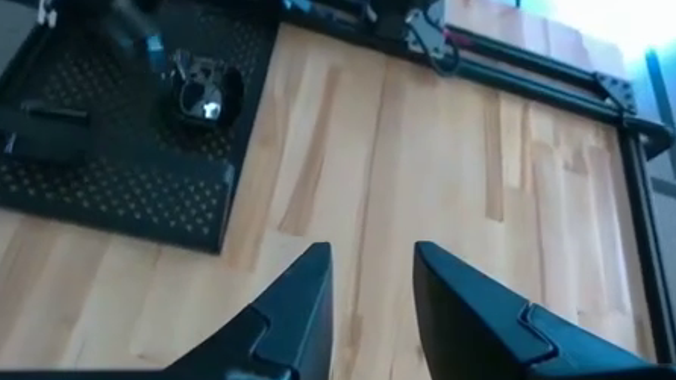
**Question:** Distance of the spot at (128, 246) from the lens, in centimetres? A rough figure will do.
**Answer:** 45

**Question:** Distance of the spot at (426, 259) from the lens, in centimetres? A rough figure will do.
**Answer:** 10

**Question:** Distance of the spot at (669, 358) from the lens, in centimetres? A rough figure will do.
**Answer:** 53

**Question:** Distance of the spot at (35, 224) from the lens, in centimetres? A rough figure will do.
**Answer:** 44

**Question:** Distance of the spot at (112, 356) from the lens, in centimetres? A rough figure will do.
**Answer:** 41

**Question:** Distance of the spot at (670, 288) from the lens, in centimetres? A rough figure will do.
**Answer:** 58

